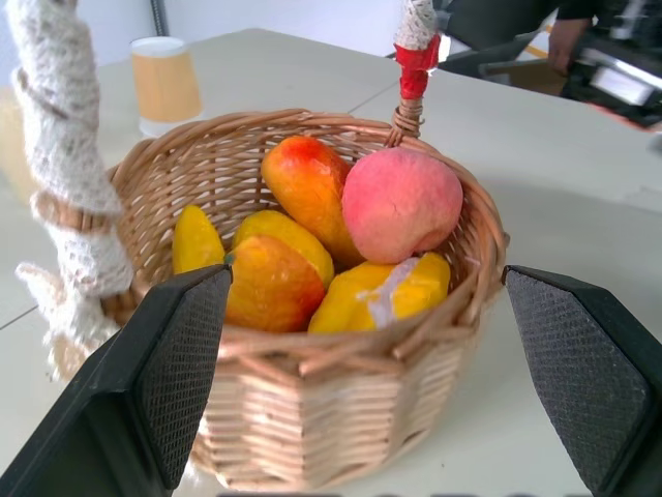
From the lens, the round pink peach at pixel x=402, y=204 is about 20.3 centimeters away.
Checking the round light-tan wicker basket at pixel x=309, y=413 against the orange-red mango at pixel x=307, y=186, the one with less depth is the round light-tan wicker basket.
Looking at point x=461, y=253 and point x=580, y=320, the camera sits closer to point x=580, y=320.
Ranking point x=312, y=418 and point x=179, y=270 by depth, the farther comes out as point x=179, y=270.
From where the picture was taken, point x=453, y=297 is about 14.8 centimeters away.
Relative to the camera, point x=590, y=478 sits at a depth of 7.1 centimeters.
